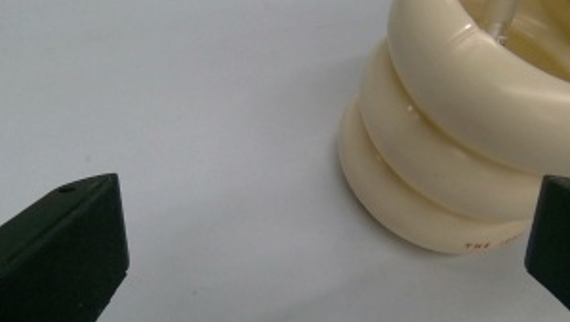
Looking through the camera, the point at <44, 294> is about 6 centimeters away.
From the camera's viewpoint, the farther of the point at <521, 10> and the point at <376, 23> is the point at <376, 23>.
Of the point at <189, 239> and the point at <197, 46>, the camera is closer to the point at <189, 239>.
The estimated depth of the point at <166, 166> from the camera is 19 centimeters.
The z-distance from the camera to the point at <136, 103> is 21 centimeters.
